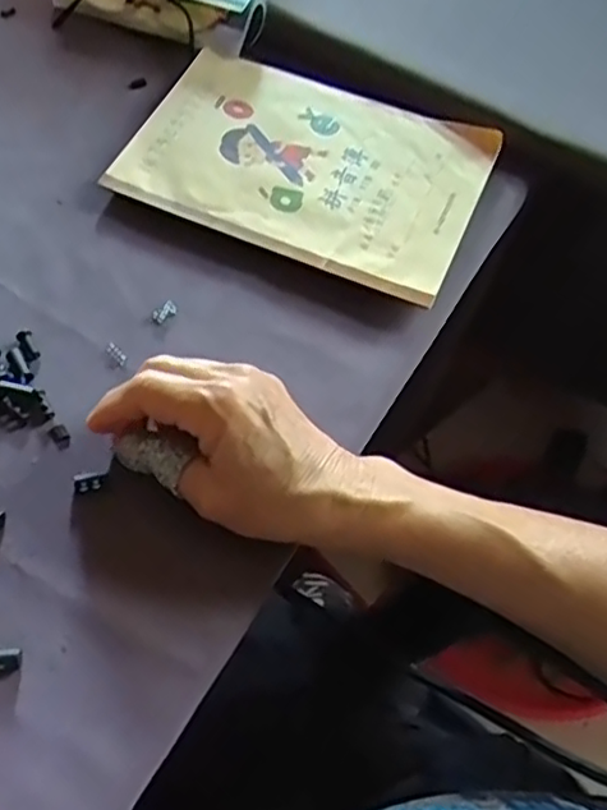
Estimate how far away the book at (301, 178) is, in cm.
46.7
